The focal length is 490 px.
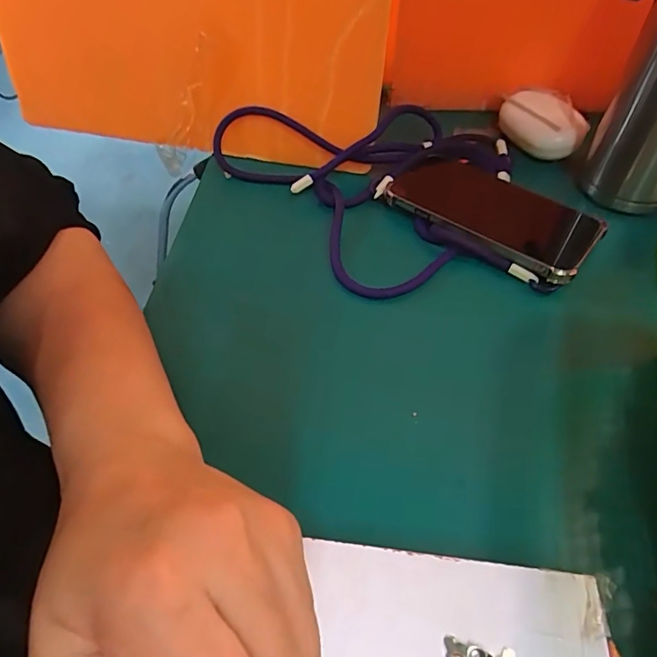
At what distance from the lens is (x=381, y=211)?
0.42 meters

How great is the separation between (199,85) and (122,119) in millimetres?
88

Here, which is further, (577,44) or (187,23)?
(577,44)

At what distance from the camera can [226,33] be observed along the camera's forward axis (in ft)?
1.35

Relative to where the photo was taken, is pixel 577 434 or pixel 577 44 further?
pixel 577 44

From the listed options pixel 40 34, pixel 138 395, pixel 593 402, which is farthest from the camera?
pixel 40 34

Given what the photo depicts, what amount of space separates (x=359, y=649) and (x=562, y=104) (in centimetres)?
45.6

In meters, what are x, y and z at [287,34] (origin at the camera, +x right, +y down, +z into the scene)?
(-0.036, -0.254, 0.421)

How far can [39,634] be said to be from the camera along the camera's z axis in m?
0.13

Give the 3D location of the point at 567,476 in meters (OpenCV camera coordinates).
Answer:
(0.190, 0.118, 0.386)

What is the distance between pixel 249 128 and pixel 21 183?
0.23 metres

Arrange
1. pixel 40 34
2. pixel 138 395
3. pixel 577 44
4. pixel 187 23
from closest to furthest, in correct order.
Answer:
pixel 138 395 < pixel 187 23 < pixel 40 34 < pixel 577 44

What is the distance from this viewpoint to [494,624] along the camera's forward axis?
0.22 metres

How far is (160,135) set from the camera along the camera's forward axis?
47.7 centimetres

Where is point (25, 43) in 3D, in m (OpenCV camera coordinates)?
(-0.284, -0.267, 0.456)

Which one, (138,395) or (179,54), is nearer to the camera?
(138,395)

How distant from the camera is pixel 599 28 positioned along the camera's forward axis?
0.47m

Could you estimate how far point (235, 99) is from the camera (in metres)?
0.47

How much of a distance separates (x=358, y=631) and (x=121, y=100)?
1.571 ft

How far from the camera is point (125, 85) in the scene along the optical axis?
0.45 meters

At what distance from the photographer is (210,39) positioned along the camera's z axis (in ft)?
1.37

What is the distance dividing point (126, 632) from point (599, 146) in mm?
464

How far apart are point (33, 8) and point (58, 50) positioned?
1.36 inches
